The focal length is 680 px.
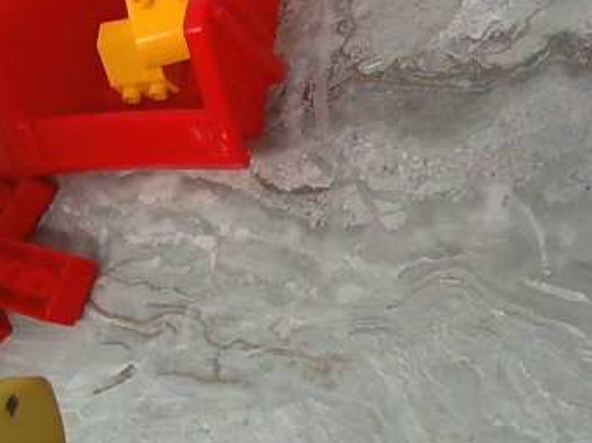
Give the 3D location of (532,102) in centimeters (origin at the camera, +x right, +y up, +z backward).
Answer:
(10.3, 5.1, -28.1)

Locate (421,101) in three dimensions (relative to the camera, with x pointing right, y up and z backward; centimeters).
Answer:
(5.8, 5.5, -30.4)

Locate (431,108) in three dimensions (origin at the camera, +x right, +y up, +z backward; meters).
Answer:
(0.062, 0.052, -0.301)

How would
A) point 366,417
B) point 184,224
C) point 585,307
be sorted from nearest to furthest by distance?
1. point 585,307
2. point 366,417
3. point 184,224

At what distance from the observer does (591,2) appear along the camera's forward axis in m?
0.281

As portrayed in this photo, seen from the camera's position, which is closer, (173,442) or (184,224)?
(173,442)

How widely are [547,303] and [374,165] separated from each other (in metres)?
0.098

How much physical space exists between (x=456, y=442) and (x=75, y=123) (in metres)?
0.216

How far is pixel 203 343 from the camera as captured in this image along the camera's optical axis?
318 mm

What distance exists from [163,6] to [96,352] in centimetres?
16.7

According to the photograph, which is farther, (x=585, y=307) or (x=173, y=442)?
(x=173, y=442)

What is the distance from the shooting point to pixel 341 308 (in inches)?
11.58

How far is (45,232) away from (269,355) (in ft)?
0.489

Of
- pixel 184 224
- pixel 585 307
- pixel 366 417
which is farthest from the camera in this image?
pixel 184 224

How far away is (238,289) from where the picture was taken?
12.53 inches

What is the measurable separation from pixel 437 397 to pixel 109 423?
0.497 ft

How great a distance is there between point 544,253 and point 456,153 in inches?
2.31

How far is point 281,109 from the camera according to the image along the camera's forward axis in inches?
13.20

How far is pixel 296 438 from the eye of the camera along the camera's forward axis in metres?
0.288

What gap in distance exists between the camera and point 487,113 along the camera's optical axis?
28.9 cm

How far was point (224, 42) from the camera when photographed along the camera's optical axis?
0.918 feet

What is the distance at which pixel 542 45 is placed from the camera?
0.286 metres

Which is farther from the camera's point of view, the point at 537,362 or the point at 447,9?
the point at 447,9
